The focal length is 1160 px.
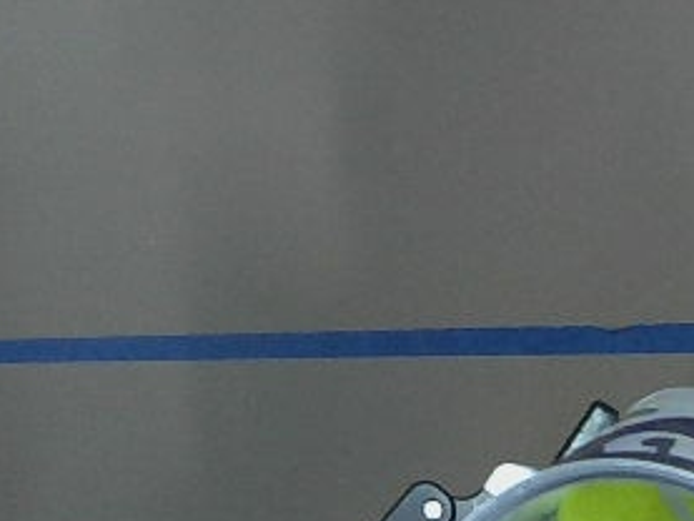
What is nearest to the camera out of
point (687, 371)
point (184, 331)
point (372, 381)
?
point (687, 371)

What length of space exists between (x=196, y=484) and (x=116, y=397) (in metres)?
0.053

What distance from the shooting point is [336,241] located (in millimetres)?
463

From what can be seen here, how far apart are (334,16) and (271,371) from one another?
0.480 feet

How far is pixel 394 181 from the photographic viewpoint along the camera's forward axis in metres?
0.453

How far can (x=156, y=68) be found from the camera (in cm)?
50.1

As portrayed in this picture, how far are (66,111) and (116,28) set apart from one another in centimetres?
4.4

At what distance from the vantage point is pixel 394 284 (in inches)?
17.81

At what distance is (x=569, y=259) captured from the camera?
42.3 centimetres

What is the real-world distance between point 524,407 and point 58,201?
0.749ft

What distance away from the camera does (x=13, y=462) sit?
0.528 meters

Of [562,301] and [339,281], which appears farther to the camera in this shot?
[339,281]

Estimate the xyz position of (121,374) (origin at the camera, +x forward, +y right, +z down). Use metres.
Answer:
(0.505, -0.095, 0.048)

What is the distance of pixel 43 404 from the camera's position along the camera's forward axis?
0.522 metres

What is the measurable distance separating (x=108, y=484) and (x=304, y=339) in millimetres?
111

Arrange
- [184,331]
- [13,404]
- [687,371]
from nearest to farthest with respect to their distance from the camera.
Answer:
[687,371]
[184,331]
[13,404]

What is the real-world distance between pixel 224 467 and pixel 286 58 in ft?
0.552

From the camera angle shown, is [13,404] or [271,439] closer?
[271,439]

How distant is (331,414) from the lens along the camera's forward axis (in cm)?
46.3

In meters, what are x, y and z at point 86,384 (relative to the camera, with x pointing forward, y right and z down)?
(0.513, -0.111, 0.053)

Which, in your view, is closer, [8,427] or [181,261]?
[181,261]

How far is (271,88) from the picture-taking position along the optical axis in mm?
477

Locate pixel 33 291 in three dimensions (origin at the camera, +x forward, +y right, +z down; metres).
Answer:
(0.526, -0.138, 0.013)
